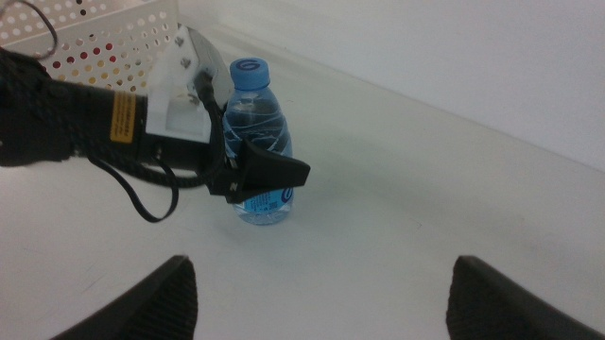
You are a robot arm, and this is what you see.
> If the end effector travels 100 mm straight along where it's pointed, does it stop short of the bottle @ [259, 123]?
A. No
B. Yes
B
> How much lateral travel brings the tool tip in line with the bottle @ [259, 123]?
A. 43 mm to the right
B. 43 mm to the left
B
